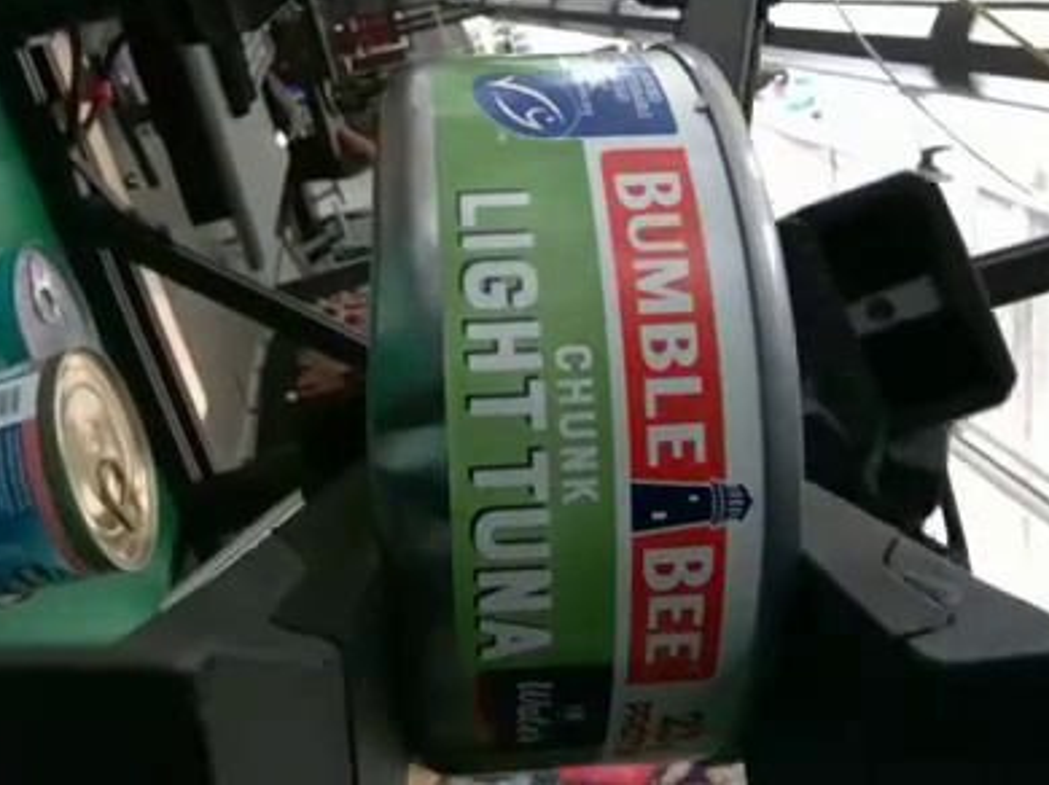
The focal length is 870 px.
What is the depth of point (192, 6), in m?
0.503
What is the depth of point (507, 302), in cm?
7.1
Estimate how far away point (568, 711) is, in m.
0.075
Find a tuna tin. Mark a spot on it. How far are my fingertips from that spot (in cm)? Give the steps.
Where the fingertips would meet: pixel (561, 461), depth ≈ 11.0 cm
Tuna tin: pixel (566, 393), depth ≈ 6.9 cm
Forward = object depth - fingertip depth = 6.9 - 11.0 = -4.1 cm
Right of the fingertips ≈ -0.3 cm
Down from the fingertips ≈ -1.2 cm
Straight-line distance = √(forward² + right² + down²) = √((-4.1)² + (-0.3)² + (-1.2)²) = 4.3 cm
